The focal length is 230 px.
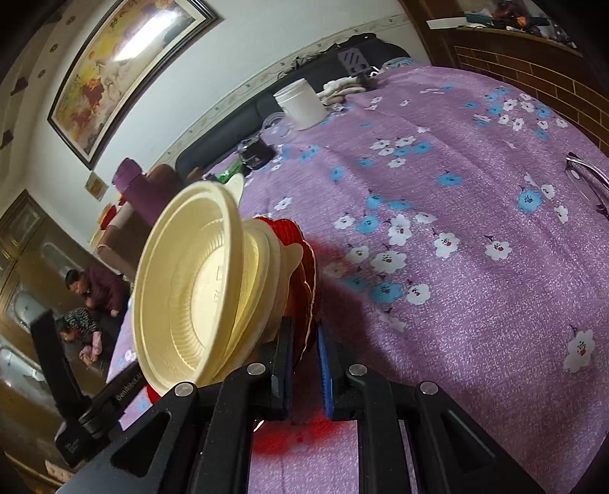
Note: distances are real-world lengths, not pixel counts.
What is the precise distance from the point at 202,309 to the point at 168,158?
2.090 meters

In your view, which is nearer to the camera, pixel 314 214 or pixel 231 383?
pixel 231 383

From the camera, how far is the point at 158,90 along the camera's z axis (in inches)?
47.06

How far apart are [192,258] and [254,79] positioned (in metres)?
1.710

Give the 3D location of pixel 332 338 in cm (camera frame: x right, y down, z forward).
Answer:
(1.4, 3.3, 9.5)

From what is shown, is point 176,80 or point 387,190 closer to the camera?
point 387,190

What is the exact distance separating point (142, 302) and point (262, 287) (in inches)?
5.31

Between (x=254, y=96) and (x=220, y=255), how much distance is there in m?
1.595

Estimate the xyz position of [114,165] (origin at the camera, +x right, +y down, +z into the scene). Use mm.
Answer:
(-1831, -956, 1608)

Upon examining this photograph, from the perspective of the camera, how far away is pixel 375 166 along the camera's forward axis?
0.250 meters

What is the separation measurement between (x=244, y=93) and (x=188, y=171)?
72.5 centimetres

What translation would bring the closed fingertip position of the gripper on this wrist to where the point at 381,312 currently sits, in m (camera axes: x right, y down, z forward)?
(0.053, -0.003, 0.020)

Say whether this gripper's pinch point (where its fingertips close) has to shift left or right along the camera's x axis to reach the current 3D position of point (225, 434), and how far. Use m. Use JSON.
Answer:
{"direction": "left", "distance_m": 0.021}

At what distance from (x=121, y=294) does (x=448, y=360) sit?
2294 millimetres

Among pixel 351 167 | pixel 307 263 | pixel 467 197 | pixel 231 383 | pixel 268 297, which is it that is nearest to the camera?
pixel 231 383

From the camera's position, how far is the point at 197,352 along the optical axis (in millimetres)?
151

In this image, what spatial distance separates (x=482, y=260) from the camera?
11.9 centimetres

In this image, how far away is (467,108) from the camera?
8.17 inches

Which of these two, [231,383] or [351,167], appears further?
[351,167]

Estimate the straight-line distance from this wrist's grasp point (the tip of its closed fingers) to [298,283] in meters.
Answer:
0.025

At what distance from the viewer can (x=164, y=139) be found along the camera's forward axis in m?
1.537

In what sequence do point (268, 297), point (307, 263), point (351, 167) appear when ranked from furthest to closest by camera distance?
point (351, 167)
point (307, 263)
point (268, 297)

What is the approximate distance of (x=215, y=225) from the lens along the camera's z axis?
0.169 meters

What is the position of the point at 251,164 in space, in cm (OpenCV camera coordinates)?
(-10.3, -20.7, 45.5)

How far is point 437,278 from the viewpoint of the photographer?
0.138 m

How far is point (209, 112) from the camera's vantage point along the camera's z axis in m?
1.424

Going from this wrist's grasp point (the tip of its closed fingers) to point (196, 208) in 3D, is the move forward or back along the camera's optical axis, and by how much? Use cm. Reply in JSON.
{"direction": "forward", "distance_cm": 3.1}
